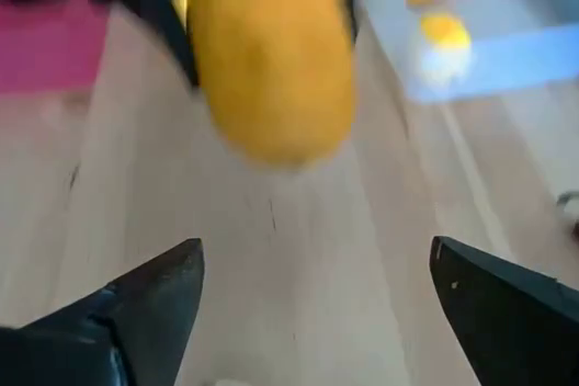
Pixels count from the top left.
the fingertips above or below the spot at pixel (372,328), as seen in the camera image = Above.
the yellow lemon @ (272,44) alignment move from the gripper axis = 13 millimetres to the left and 60 millimetres up.
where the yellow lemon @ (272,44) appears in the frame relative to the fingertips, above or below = Above.
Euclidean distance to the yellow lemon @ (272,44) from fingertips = 63 millimetres.
